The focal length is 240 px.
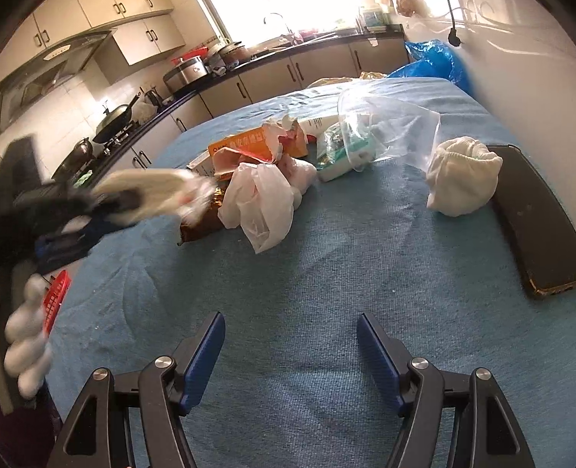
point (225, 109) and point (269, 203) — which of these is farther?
point (225, 109)

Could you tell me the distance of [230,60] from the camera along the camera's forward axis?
1472 millimetres

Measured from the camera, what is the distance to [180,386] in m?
0.06

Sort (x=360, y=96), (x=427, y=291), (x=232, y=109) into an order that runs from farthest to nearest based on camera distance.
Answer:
(x=232, y=109), (x=360, y=96), (x=427, y=291)

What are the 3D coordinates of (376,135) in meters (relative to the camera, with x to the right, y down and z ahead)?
(0.101, -0.115, 0.243)

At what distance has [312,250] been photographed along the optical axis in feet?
0.55

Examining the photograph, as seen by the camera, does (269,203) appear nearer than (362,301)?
No

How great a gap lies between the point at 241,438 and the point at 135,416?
0.10 m

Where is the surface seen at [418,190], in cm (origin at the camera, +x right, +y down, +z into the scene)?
(10.7, -3.8, 17.0)

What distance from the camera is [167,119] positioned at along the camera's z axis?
3.946 feet

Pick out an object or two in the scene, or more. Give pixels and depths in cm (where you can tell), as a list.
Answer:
- black phone-like slab (540, 221)
- clear zip bag (387, 134)
- torn orange box (252, 145): 23.8 cm
- white balled cloth (459, 176): 11.9 cm
- pouch (148, 187): 17.3 cm
- white plastic bag (264, 206): 15.0 cm

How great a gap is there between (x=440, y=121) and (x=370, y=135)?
0.13m

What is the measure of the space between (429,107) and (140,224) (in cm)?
46.0

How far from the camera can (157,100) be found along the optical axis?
145.2cm

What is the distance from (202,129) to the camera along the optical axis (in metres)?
0.53

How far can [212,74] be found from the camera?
4.908 feet

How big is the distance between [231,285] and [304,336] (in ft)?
0.23

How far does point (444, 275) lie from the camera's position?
119 mm
